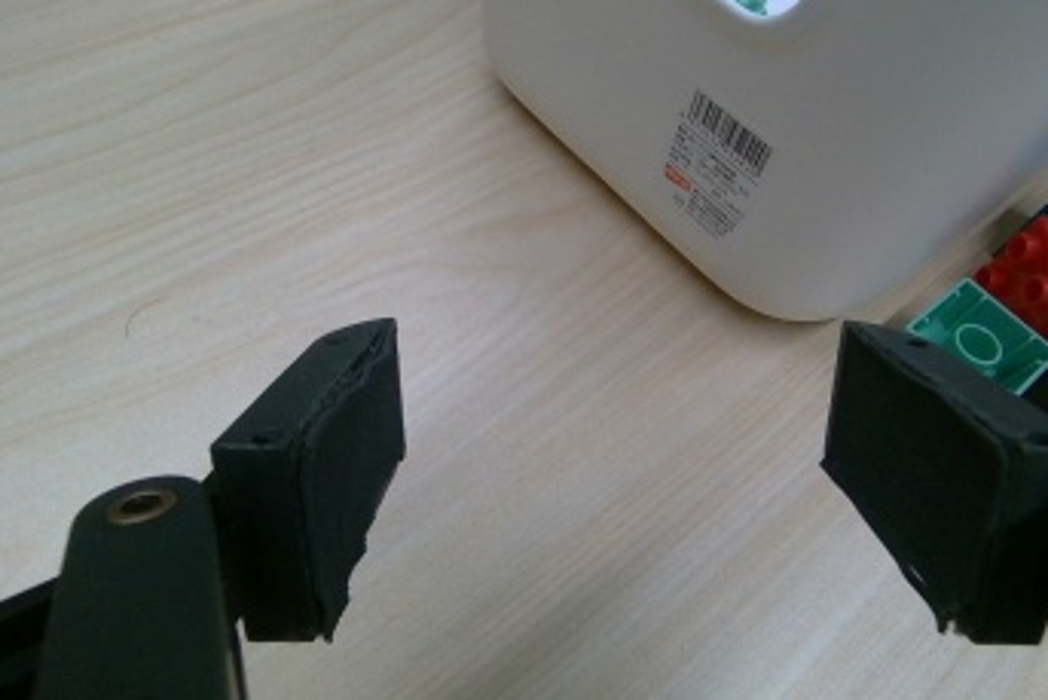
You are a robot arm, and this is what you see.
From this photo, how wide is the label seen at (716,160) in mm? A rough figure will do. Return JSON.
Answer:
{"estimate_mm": 24}
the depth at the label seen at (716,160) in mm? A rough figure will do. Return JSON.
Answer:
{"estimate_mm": 164}
